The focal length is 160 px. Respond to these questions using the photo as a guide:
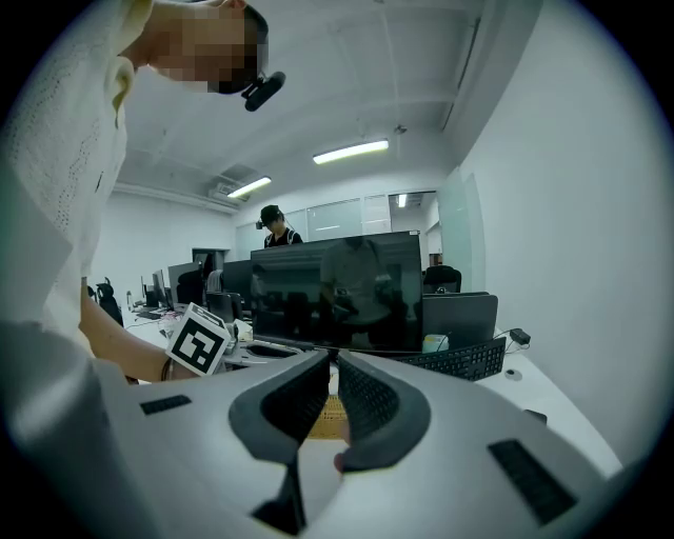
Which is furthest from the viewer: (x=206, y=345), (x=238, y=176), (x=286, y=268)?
(x=238, y=176)

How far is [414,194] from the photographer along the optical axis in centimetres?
256.6

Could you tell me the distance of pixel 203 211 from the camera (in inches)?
126.07

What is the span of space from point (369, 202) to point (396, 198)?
52.7 cm

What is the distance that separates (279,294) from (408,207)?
3119mm

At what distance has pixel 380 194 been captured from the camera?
2685 mm

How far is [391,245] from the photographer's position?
441 mm

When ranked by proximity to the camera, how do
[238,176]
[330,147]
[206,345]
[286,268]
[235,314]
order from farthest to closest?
[238,176], [330,147], [235,314], [286,268], [206,345]

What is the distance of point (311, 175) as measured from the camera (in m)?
3.062

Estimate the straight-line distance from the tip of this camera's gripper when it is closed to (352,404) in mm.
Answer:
43

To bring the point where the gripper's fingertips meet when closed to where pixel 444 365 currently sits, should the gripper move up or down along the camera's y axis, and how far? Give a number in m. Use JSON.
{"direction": "down", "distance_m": 0.214}

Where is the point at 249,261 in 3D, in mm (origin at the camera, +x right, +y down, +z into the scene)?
(-649, -70, 1091)

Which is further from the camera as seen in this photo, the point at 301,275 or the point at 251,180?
the point at 251,180

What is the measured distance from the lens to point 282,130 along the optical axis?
215.5cm

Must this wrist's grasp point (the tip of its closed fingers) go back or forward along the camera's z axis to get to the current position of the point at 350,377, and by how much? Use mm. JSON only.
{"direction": "back", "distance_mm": 19}

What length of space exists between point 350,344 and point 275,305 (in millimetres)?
300

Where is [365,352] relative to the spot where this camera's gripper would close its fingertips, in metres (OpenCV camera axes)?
(0.096, 0.193, 0.339)

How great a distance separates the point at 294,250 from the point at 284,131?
9.875 feet

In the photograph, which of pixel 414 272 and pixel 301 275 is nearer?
pixel 414 272

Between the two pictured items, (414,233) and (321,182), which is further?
(321,182)

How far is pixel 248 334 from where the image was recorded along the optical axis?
29.52 inches

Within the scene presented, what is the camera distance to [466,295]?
441 mm

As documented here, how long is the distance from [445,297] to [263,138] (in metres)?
3.502

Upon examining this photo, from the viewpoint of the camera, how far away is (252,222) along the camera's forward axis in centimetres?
367.7

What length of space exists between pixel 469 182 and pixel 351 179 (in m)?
2.022

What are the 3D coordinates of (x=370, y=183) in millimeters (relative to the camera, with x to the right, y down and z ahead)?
(629, -1638, 2724)

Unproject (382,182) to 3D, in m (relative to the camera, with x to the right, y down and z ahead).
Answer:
(0.853, -1.634, 2.652)
